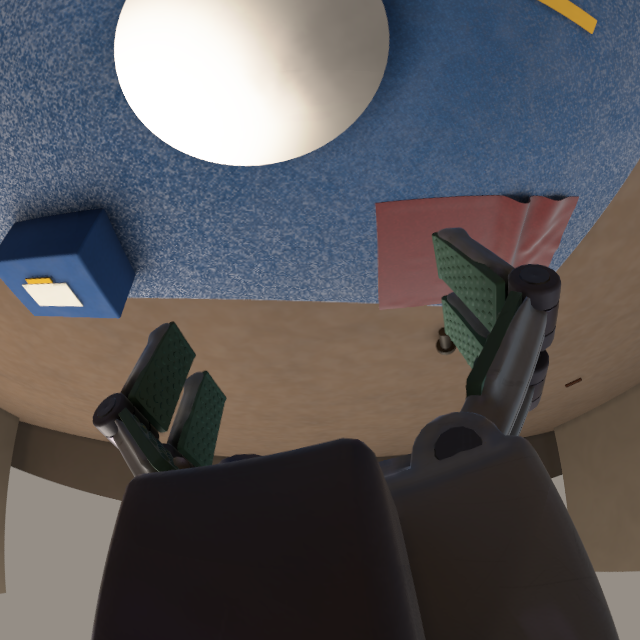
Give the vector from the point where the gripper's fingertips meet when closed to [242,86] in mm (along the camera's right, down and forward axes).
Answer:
(-54, -172, 47)

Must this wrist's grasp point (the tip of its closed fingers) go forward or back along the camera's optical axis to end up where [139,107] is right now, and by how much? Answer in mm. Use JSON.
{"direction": "forward", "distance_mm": 47}

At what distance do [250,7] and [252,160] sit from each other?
12.9 cm

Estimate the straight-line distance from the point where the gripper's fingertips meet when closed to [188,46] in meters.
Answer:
0.212

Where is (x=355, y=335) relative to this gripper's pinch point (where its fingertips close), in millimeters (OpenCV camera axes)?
(71, 27, 479)

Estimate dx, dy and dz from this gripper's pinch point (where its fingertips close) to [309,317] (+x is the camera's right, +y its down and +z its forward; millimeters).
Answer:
(-16, -7, 420)

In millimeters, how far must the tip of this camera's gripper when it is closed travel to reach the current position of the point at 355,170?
228

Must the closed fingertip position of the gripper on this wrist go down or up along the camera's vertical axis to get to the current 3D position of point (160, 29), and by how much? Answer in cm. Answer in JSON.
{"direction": "up", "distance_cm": 20.1}

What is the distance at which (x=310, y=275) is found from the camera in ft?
1.442

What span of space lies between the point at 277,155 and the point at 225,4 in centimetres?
13.2

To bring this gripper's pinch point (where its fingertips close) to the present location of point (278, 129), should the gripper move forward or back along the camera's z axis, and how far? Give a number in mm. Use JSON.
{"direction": "forward", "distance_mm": 81}

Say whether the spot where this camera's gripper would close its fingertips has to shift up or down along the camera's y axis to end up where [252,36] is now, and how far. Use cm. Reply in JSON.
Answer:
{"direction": "up", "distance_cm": 19.3}

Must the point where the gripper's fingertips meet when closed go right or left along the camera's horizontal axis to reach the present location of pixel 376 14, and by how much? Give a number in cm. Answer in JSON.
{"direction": "right", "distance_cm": 3.9}

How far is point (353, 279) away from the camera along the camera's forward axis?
449 millimetres

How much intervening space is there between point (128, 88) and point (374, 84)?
0.187 m

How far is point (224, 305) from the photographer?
1.699 ft

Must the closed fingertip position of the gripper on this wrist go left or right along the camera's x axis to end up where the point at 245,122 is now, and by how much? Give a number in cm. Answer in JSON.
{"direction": "left", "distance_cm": 5.5}

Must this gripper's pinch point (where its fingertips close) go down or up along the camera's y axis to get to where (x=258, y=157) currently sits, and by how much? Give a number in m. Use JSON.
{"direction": "up", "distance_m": 0.137}

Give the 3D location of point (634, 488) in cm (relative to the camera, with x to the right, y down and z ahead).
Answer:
(214.9, 115.1, 118.2)

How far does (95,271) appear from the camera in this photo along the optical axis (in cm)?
30.5
